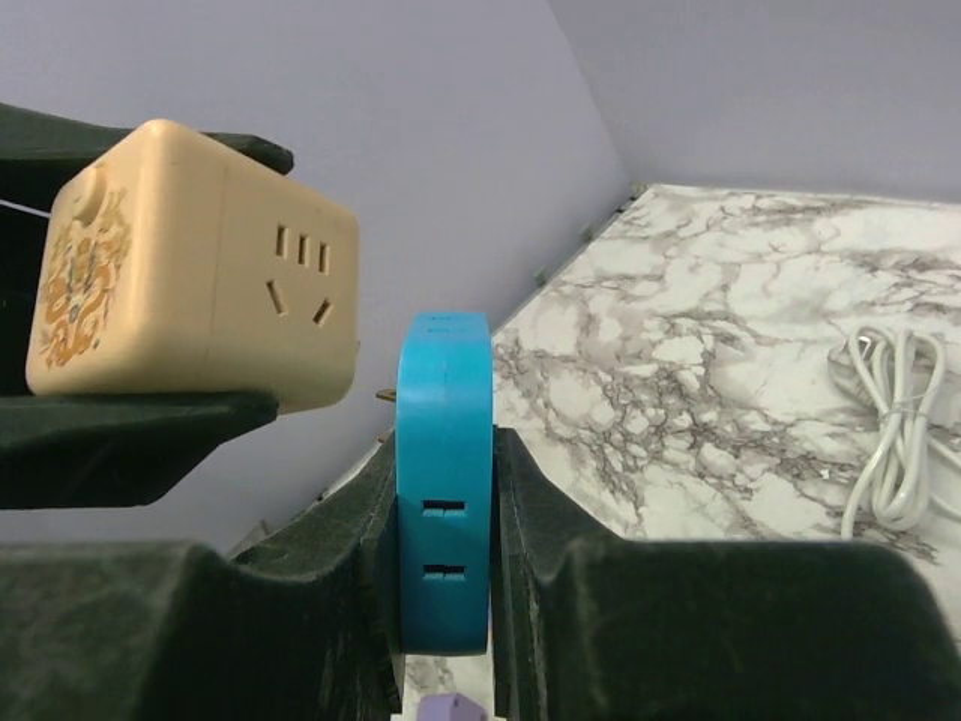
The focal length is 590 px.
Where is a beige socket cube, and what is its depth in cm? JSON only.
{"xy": [198, 271], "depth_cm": 12.0}
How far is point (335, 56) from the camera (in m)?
0.662
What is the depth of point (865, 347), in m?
0.463
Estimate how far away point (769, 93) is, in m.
0.630
